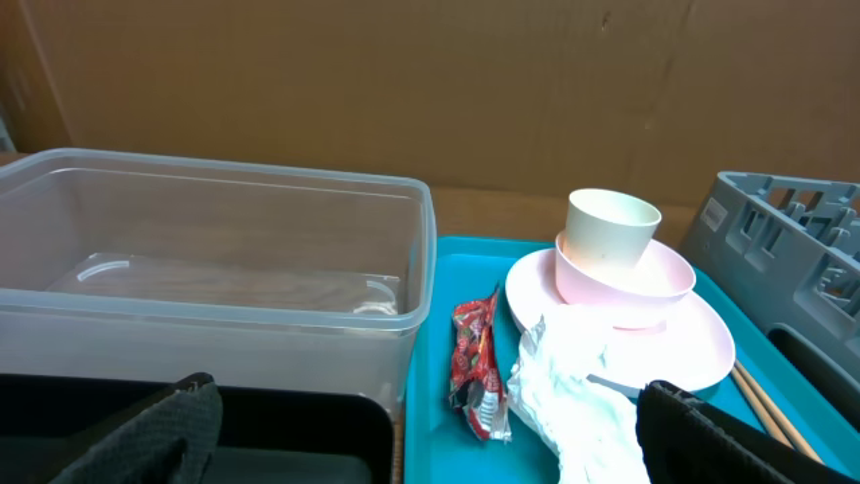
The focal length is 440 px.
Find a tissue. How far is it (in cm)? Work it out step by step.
Pixel: (581, 416)
Edges: (521, 418), (613, 391)
Span in the image = √((613 - 521)² + (418 - 391)²) = 96 px
True span ≈ 5.5 cm
Distance from the camera = focal length · true span / span in the image = 440 · 5.5 / 96 = 25.2 cm
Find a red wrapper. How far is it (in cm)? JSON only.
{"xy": [476, 397], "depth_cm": 27.4}
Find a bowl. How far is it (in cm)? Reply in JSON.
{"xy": [637, 295], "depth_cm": 34.3}
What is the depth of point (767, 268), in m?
0.39
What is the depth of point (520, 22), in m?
0.50
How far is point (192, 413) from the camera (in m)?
0.09
